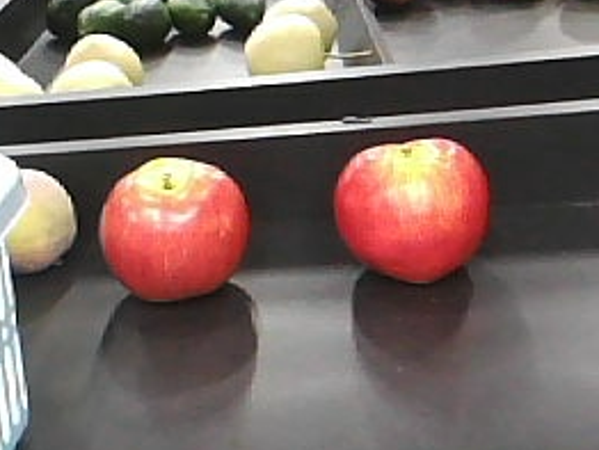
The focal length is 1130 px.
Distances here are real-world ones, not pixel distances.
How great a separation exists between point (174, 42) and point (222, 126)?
0.44 m

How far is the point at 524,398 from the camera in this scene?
24.00 inches

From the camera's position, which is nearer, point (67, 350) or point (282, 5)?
point (67, 350)

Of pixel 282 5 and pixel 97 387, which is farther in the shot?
pixel 282 5

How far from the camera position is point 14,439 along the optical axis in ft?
1.92

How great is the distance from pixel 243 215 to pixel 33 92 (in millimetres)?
350

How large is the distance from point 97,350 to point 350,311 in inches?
6.34

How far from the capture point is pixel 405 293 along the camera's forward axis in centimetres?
73.5

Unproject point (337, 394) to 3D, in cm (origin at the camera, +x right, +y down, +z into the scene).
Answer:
(2.1, 9.5, 63.0)

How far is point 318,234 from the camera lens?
2.725 feet

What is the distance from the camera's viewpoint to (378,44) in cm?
111.7

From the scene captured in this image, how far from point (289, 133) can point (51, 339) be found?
23.3 cm

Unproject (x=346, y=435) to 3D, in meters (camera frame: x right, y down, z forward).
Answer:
(0.024, 0.111, 0.591)

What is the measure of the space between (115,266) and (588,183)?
34.6 cm

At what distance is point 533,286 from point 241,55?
616 mm

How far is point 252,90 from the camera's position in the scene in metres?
0.93

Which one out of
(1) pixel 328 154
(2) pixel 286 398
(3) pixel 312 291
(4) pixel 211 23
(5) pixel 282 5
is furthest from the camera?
(4) pixel 211 23

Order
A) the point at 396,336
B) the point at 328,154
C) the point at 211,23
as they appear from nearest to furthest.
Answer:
the point at 396,336
the point at 328,154
the point at 211,23

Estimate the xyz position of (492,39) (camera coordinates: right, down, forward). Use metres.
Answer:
(0.201, -0.193, 1.230)

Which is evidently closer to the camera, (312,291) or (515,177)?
(312,291)

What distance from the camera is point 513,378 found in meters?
0.63

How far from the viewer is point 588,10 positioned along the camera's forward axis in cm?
131.4

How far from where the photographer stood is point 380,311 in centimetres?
71.2
